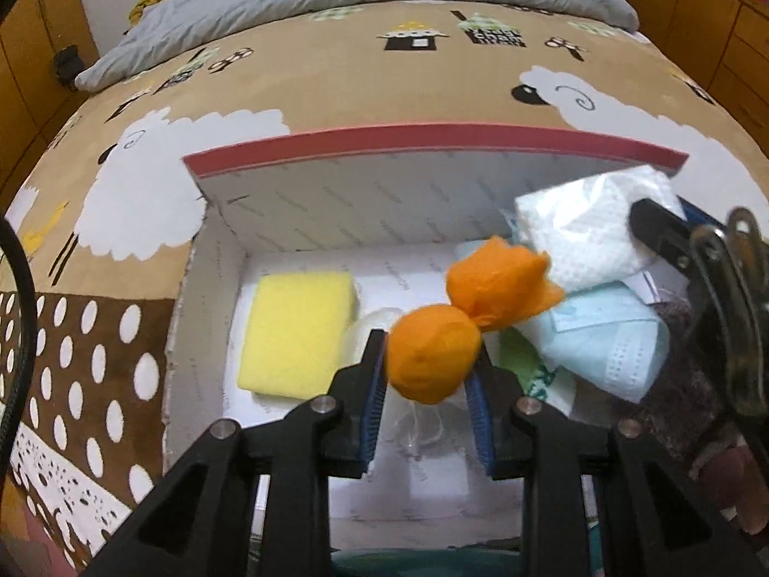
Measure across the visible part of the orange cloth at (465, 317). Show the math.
Physical size ≈ 5.9 cm
Edge pixels: (389, 383), (539, 254)
Size in the image = √((539 - 389)² + (383 - 254)²) = 198 px
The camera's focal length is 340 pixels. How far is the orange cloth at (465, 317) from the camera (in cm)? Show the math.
Distance from the camera = focal length × physical size / size in the image = 340 × 5.9 / 198 = 10.1 cm
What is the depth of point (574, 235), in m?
0.136
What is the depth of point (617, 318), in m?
0.111
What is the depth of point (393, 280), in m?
0.197
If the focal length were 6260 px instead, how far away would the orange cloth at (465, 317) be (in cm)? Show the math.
Distance from the camera = focal length × physical size / size in the image = 6260 × 5.9 / 198 = 186.5 cm
